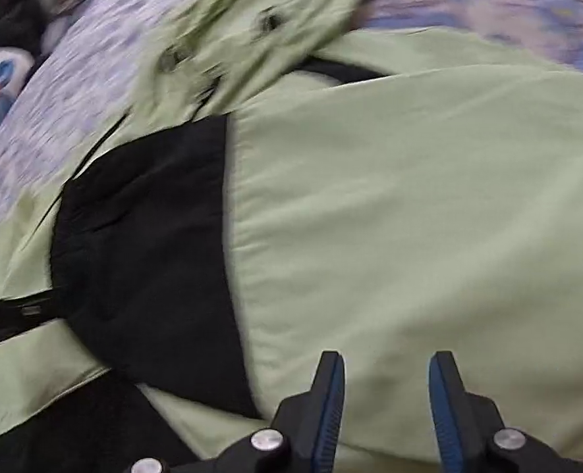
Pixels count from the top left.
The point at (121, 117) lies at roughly 39.7 centimeters from the camera.
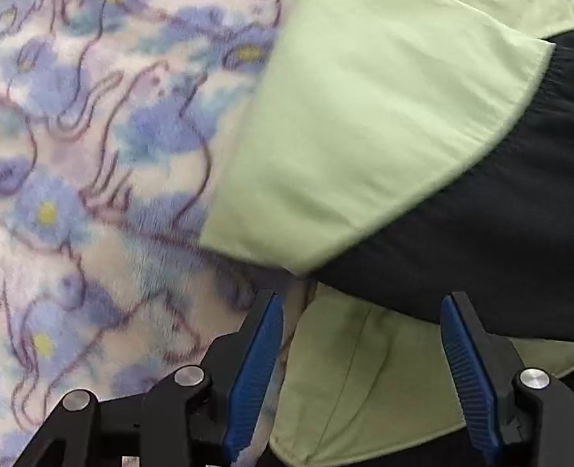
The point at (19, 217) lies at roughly 21.0 centimeters from the camera.
